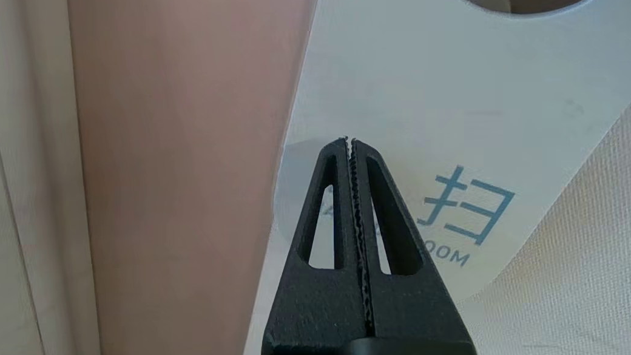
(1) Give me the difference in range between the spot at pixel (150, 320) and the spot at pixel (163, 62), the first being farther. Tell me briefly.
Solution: 201 mm farther.
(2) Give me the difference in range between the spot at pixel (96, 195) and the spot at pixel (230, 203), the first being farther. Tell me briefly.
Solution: 122 mm farther.
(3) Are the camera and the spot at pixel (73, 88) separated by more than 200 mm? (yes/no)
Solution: Yes.
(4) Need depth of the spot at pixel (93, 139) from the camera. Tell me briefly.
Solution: Approximately 469 mm.
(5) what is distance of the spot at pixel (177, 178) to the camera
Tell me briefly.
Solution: Around 416 mm.
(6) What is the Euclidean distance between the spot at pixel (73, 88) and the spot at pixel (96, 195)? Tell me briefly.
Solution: Looks like 143 mm.
